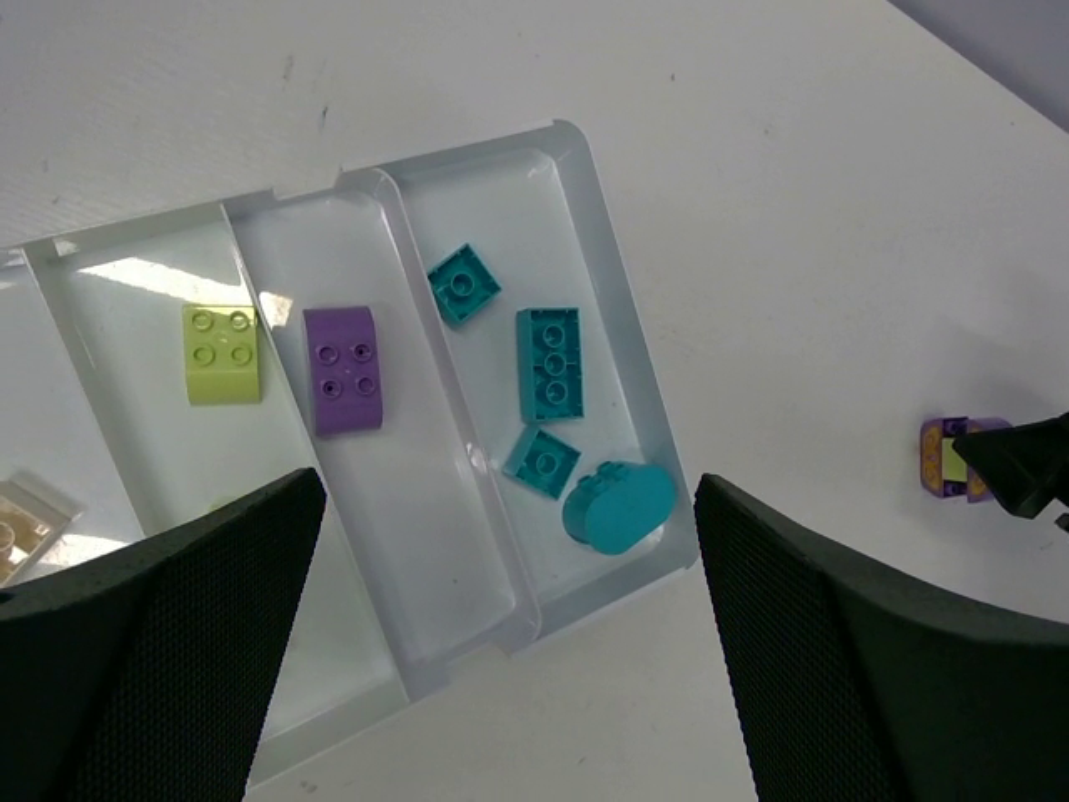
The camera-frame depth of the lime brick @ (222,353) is 12.1 in.
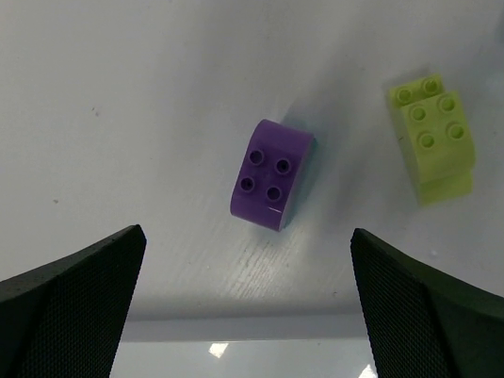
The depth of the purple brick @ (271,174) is 8.1 in.
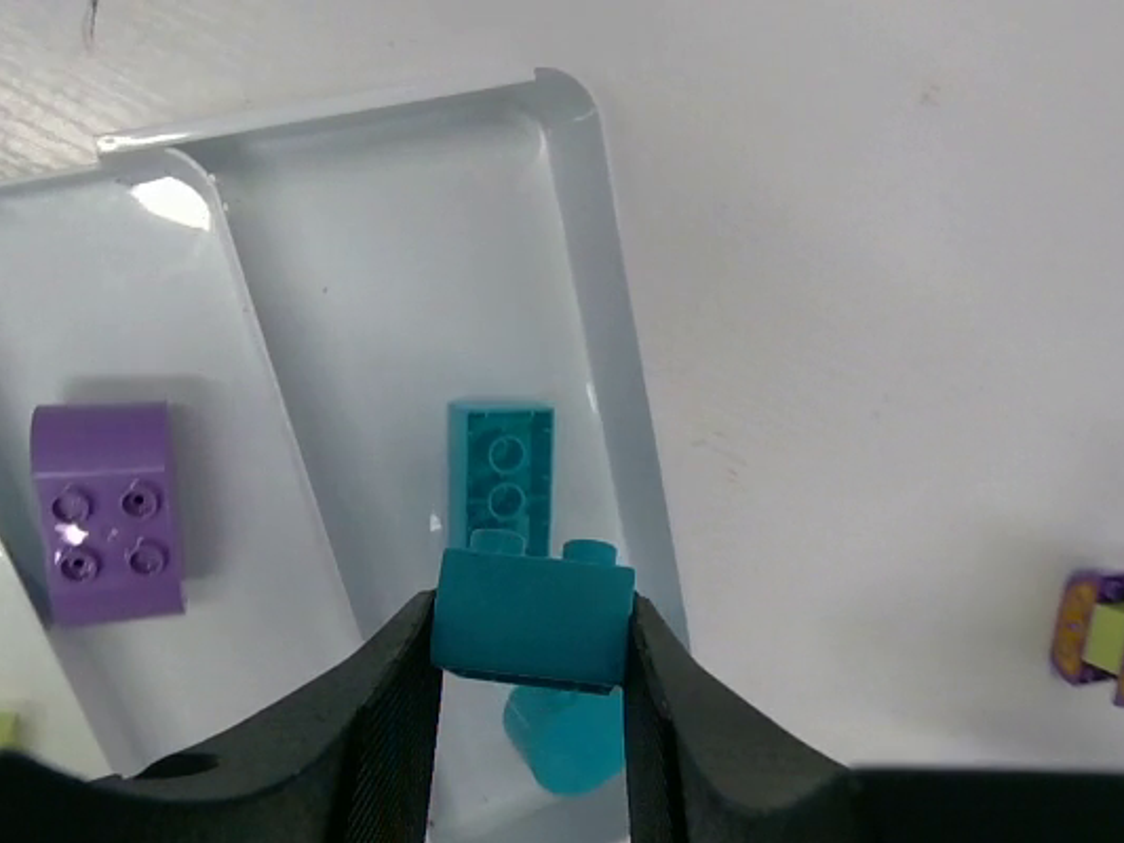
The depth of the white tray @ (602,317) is 11.2 in.
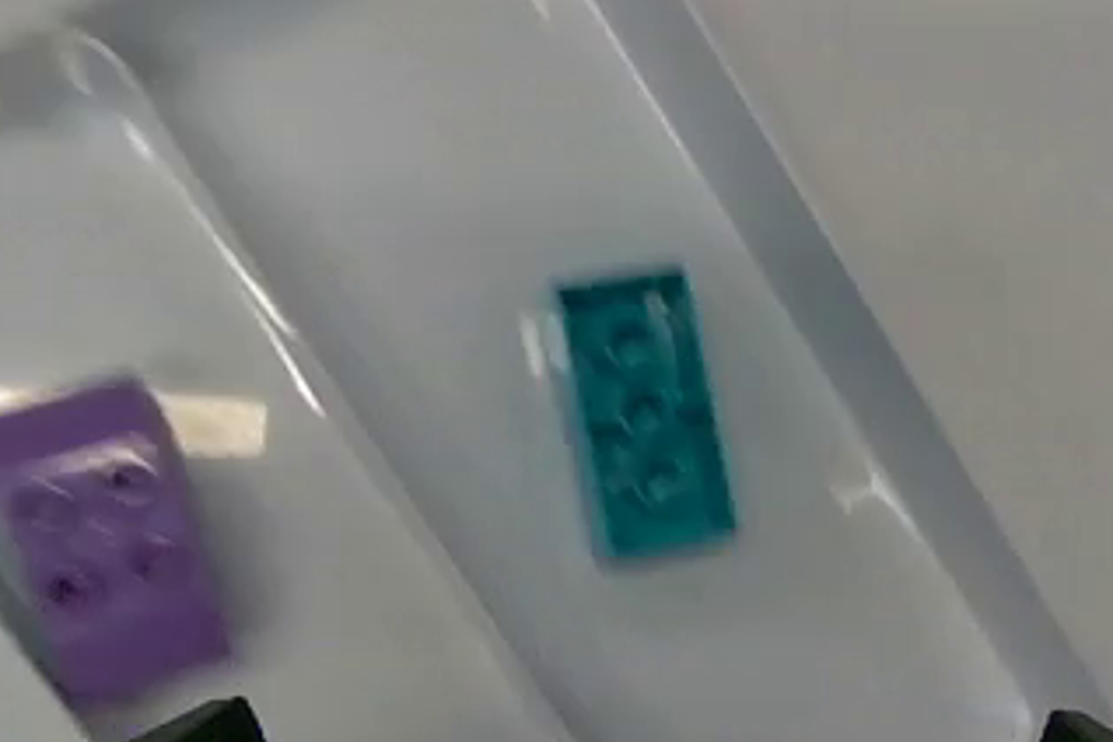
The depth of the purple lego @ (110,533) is 10.4 in.
